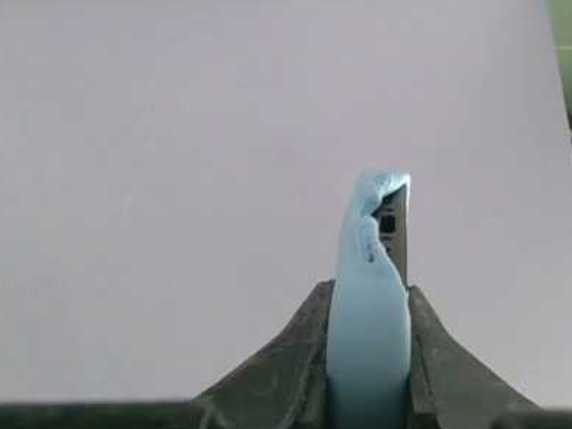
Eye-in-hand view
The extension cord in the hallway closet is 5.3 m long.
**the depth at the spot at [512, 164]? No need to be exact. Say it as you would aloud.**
eighty-nine centimetres

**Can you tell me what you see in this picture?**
My dark gripper fingers are holding what looks like a phone in a light blue case, seen edge-on in front of a plain pale surface.

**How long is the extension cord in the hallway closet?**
5.3 m long

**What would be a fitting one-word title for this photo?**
Gripped

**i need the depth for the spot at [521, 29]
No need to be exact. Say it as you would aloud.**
ninety-two centimetres

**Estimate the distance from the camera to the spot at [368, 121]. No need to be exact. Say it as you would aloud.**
eighty-nine centimetres

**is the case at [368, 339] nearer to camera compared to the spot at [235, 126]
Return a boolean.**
true

